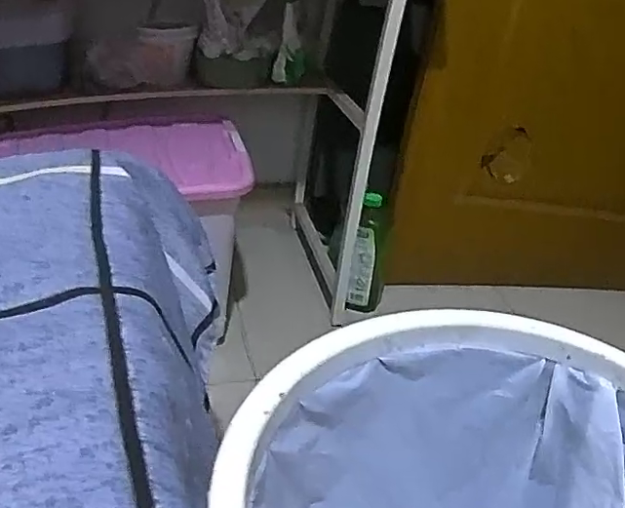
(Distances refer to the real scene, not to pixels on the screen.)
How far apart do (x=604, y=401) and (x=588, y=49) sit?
103.1 cm

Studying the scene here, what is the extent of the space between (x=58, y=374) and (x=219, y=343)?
0.869 meters

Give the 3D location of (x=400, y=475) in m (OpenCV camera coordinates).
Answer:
(0.043, 0.112, 0.287)

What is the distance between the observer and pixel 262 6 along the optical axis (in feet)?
3.591

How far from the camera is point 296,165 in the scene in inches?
57.23

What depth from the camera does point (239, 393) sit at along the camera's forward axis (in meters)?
0.978

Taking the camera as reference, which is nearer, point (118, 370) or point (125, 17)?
point (118, 370)

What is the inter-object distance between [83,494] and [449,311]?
19.3 centimetres

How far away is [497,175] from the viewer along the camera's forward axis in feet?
3.933

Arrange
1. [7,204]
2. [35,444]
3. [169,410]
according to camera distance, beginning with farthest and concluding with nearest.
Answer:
[7,204] → [169,410] → [35,444]

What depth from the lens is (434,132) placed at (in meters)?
1.129

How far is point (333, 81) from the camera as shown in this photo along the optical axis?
1.214 m

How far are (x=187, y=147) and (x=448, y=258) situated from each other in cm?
60.4

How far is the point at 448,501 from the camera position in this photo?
0.295 metres

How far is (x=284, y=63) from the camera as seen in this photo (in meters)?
1.155

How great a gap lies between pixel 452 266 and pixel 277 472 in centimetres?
110.9

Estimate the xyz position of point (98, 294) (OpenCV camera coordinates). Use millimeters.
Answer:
(-103, 14, 277)

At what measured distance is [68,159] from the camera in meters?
0.419

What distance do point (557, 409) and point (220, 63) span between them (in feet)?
3.270

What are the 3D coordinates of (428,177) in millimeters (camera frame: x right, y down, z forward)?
(222, -154, 1175)

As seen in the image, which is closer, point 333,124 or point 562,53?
point 562,53

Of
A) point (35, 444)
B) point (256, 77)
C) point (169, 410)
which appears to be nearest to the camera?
point (35, 444)

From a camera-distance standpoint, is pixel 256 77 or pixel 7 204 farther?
pixel 256 77
